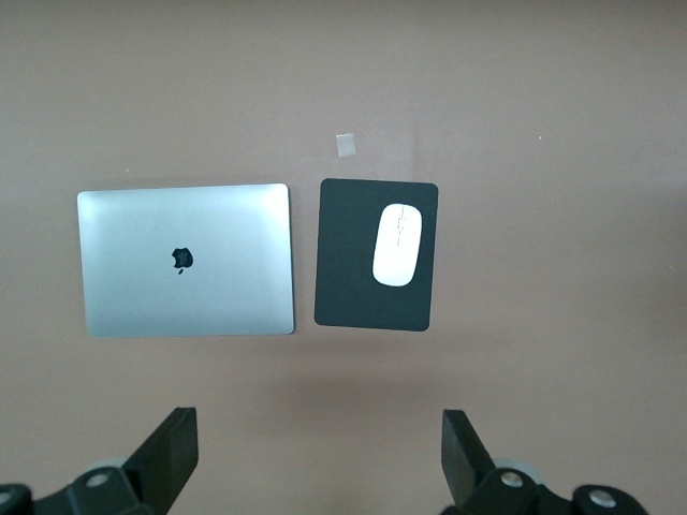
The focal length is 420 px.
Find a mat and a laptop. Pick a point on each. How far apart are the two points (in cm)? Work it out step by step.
Mat: pixel (349, 268), depth ~ 59.1 cm
Laptop: pixel (185, 260), depth ~ 59.0 cm
Gap in the image plane ~ 23.4 cm
Depth gap = 59.1 - 59.0 = 0.1 cm
Straight-line distance = sqrt(gap in the image plane**2 + depth gap**2) = sqrt(23.4**2 + 0.1**2) = 23.4 cm
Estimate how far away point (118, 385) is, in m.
0.620
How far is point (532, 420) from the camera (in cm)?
59.5
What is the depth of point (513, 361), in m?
0.590
